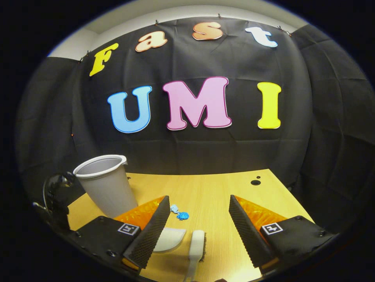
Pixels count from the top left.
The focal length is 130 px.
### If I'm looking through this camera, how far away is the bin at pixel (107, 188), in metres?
0.332 m, roughly.

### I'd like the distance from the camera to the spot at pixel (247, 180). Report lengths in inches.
It's about 24.7 in away.

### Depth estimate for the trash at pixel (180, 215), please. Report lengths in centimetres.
Around 41.1 cm.

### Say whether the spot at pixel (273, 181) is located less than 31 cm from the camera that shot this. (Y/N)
N

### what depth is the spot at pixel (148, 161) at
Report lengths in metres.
The depth is 0.786 m.

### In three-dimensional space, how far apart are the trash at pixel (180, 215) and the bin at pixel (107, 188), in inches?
That's roughly 11.7 in.

